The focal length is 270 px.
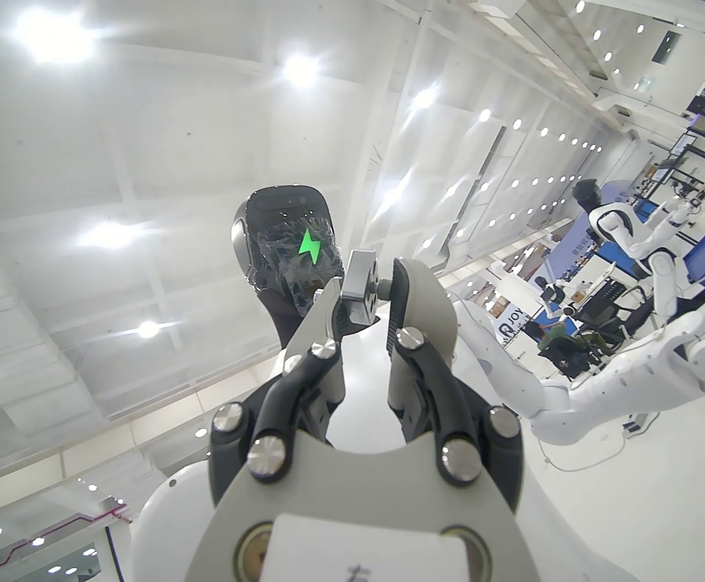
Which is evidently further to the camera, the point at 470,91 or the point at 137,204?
the point at 470,91

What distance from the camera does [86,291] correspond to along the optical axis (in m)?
2.742

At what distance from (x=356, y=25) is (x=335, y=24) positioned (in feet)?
0.784

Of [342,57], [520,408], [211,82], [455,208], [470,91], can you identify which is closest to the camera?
[520,408]

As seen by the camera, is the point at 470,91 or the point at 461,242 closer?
the point at 470,91

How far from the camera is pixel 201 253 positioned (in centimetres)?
321.4

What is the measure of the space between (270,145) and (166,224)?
1478 mm

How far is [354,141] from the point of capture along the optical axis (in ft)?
11.292

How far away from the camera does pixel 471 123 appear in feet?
13.948

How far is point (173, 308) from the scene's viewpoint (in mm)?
3340

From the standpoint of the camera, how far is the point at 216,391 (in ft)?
12.980

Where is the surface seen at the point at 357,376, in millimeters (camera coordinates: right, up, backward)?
(-4, -114, -297)

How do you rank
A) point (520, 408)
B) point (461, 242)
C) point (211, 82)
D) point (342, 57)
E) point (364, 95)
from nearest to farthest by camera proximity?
point (520, 408) → point (211, 82) → point (342, 57) → point (364, 95) → point (461, 242)

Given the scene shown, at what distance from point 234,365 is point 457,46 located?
5.744m

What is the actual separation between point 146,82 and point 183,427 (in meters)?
4.198

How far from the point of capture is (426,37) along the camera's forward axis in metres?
3.126

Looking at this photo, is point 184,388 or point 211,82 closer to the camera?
point 211,82

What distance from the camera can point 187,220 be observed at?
9.653 feet

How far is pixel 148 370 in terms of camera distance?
3.540 meters

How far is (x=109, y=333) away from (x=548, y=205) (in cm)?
909.7

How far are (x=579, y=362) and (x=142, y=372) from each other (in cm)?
517.1

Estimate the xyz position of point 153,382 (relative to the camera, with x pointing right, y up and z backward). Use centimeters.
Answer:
(-307.0, -157.7, -366.1)

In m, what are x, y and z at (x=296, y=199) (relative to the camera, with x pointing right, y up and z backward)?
(-0.103, 0.123, -0.424)
